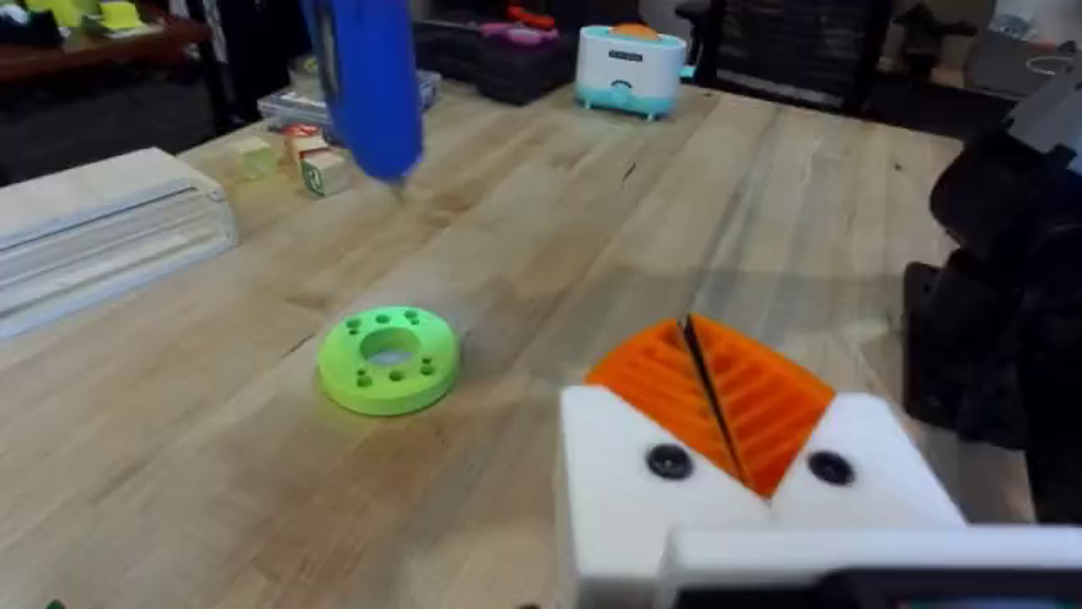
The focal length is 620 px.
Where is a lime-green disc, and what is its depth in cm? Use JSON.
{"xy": [389, 352], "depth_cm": 41.1}
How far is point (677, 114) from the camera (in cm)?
82.0
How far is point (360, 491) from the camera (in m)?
0.330
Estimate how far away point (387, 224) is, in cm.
55.2
